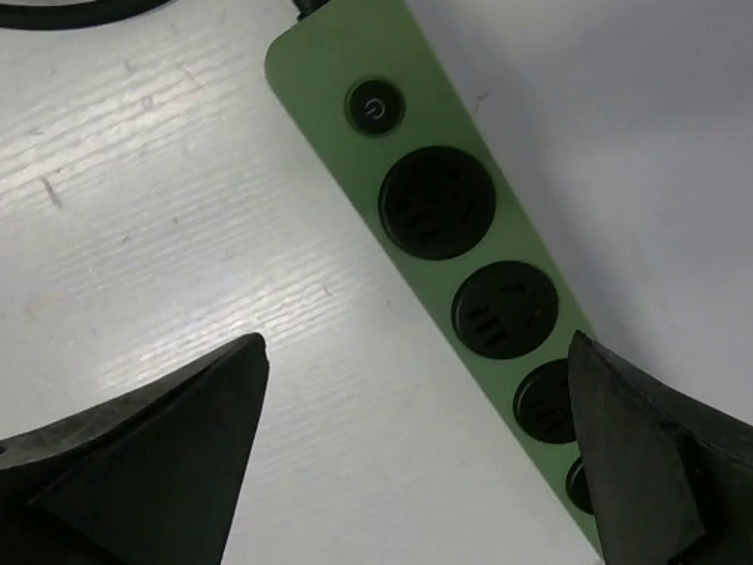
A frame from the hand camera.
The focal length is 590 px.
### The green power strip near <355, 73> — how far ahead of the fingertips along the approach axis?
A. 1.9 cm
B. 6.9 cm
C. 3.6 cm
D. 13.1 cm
B

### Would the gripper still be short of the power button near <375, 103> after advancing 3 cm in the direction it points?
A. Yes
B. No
A

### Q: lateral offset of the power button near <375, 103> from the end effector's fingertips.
Left 1.3 cm.

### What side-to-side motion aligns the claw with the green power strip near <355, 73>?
Left 1.8 cm.

